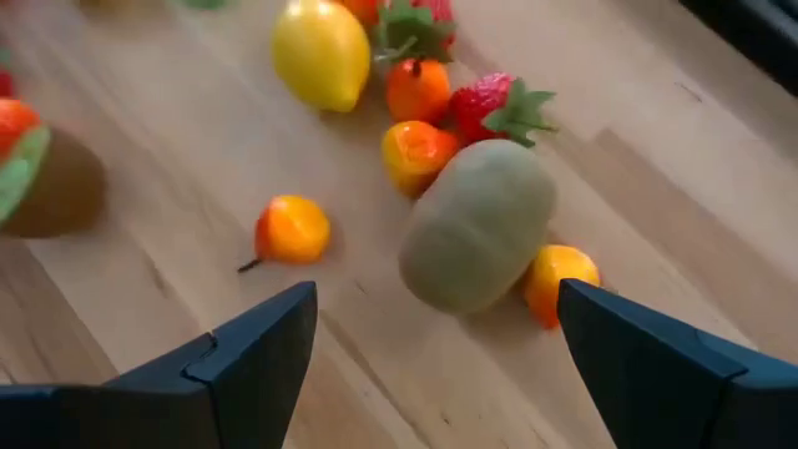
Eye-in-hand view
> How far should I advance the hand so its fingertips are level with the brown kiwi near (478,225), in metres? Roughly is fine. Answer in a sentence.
To be level with the brown kiwi near (478,225), the gripper must still advance 0.04m.
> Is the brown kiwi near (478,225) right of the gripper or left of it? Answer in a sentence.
For alignment with the brown kiwi near (478,225), the direction of travel is right.
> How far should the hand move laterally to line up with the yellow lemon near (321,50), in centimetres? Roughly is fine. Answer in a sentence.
To be in line with the yellow lemon near (321,50), the fingertips should slide 5cm to the left.
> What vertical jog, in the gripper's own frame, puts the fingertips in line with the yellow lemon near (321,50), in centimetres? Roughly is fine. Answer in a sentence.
The TCP, moving up or down in the end effector's frame to center on the yellow lemon near (321,50), needs to go 6cm up.
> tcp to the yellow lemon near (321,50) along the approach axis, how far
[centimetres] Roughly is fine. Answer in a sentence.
The remaining forward travel before the fingers are even with the yellow lemon near (321,50) is 9cm.
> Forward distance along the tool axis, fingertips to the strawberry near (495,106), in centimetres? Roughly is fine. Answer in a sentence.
Depth-wise, along the approach, the strawberry near (495,106) lies in front of the fingers by 8cm.
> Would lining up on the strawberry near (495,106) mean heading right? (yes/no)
Yes.
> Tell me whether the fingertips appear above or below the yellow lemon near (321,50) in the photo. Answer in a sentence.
In the photo, the fingertips are below the yellow lemon near (321,50).
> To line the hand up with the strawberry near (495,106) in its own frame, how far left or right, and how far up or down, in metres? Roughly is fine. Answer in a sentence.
The sideways and vertical offset from the gripper's axis to the strawberry near (495,106) is 0.03m to the right and 0.04m up.
